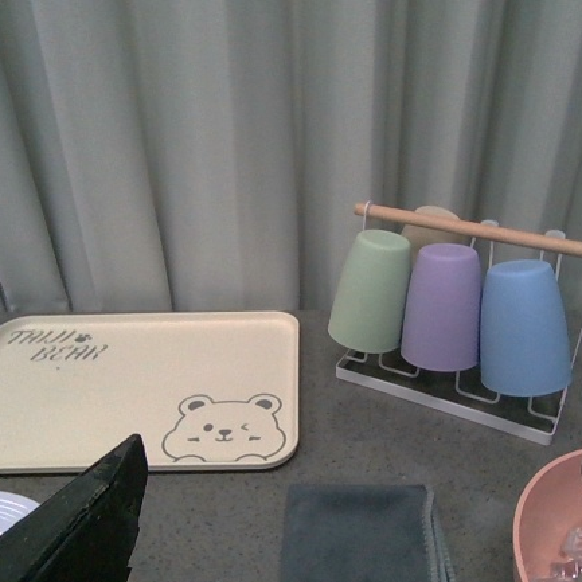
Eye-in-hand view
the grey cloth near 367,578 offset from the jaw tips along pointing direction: 6 in
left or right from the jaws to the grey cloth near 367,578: right
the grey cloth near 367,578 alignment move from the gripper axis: 1 in right, 11 in down
